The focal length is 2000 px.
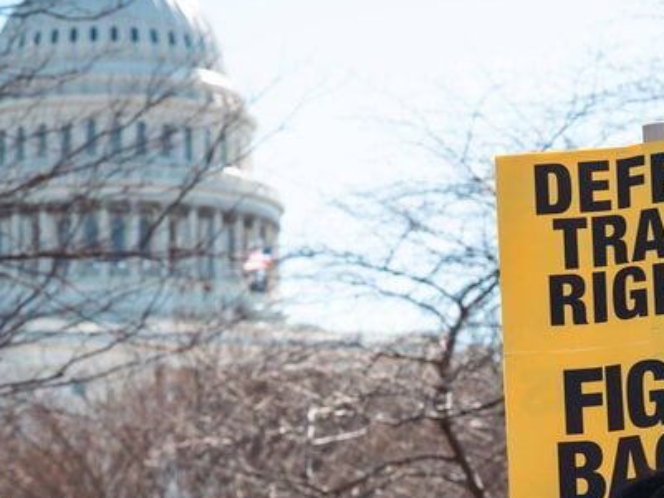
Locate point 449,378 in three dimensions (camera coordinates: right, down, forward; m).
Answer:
(0.83, 0.91, 14.01)

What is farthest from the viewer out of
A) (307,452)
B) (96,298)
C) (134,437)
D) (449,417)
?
(134,437)

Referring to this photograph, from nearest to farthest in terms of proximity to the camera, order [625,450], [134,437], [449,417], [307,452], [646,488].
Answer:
[646,488], [625,450], [449,417], [307,452], [134,437]

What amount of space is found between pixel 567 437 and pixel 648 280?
1.86 ft

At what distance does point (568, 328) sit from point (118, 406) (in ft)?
69.7

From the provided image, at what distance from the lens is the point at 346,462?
23.5 metres

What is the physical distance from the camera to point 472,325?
14.0 metres

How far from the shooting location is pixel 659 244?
614cm

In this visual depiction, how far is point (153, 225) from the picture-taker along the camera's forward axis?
10419 millimetres

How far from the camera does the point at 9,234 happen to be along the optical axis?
11.1 m

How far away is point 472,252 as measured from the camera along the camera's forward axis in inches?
526

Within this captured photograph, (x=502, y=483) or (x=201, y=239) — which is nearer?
(x=201, y=239)

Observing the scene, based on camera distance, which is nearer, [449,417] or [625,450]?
[625,450]

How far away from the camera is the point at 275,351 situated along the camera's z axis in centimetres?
1821

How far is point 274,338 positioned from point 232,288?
48.6 feet

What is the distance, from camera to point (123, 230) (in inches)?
441

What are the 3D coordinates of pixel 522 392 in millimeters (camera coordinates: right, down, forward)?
(572, 433, 5981)

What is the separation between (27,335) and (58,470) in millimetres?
14354

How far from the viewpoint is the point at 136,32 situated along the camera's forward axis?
55587 mm

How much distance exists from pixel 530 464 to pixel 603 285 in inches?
25.1

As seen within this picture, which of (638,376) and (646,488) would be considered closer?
(646,488)

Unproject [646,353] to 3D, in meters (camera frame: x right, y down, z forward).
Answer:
(0.95, 0.31, 6.01)

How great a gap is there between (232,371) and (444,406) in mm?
7791
